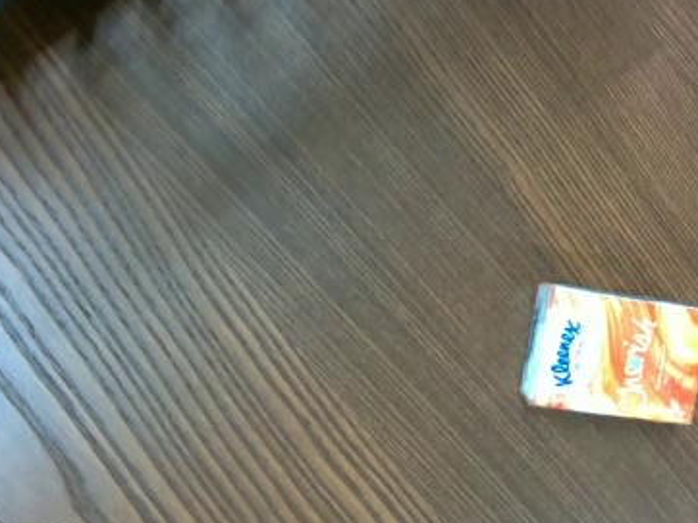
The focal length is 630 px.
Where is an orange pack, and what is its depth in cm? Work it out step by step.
Location: (617, 346)
Edge pixels: (607, 413), (626, 297)
Apparent size = sqrt((626 - 607)**2 + (413 - 297)**2) = 118 px
Physical size ~ 5.0 cm
Depth = focal length * physical size / apparent size = 630 * 5.0 / 118 = 26.7 cm
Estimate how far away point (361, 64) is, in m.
0.279
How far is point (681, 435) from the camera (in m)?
0.302
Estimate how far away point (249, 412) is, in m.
0.282
